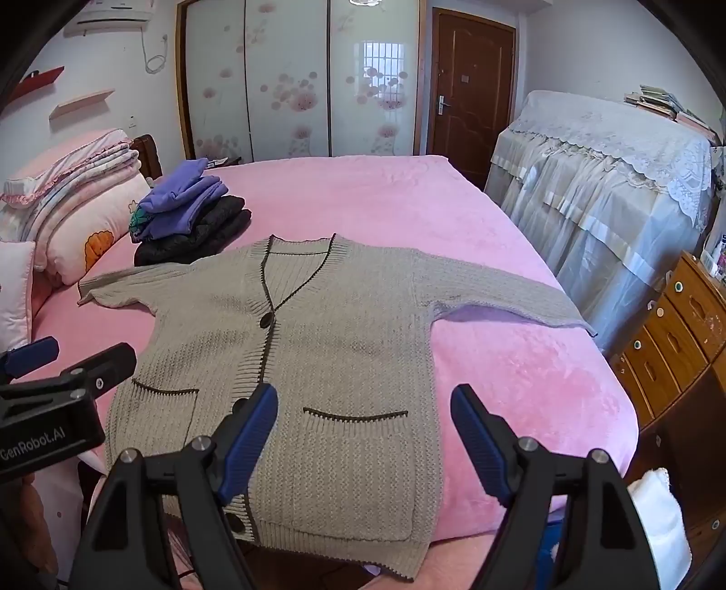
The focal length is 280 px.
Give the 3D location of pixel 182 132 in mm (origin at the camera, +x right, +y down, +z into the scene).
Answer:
(-1636, -1627, 1718)

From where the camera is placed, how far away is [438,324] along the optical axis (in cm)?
44.5

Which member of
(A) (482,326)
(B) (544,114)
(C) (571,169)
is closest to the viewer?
(A) (482,326)

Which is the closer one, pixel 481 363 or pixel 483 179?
pixel 481 363

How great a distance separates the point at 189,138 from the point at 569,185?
2.874 m

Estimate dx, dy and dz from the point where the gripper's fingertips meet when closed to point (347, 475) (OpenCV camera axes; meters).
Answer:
(-0.019, 0.146, 0.143)

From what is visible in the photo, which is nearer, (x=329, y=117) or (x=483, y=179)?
(x=329, y=117)

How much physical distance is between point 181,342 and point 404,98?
2.227 metres

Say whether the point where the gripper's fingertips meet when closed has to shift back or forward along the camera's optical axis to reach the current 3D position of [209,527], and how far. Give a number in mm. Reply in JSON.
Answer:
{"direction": "back", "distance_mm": 85}

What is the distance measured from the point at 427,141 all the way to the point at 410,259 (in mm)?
2465

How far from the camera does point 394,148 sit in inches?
78.01

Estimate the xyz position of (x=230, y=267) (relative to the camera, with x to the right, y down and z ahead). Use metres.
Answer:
(-0.296, -0.099, 0.563)

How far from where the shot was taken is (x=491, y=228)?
70.3cm

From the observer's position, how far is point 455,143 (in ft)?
7.736

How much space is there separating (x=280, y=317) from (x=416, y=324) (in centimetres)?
22.1

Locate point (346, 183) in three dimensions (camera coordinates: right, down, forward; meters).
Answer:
(-0.067, -0.514, 1.024)

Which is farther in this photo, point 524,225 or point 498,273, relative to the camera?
point 524,225

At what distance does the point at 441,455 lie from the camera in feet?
0.936

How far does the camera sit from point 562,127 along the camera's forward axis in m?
0.963

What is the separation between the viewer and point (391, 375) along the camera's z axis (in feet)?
1.220

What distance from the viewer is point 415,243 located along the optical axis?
2.091ft

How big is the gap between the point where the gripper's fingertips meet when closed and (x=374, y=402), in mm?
224

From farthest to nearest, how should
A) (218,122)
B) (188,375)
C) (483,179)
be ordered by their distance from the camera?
(483,179) > (218,122) > (188,375)

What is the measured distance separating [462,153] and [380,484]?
9.888ft

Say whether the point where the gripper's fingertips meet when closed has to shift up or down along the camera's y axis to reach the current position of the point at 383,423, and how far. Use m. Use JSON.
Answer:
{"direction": "down", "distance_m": 0.097}

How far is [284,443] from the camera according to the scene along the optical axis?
0.970 feet

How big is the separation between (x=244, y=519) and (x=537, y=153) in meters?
1.795
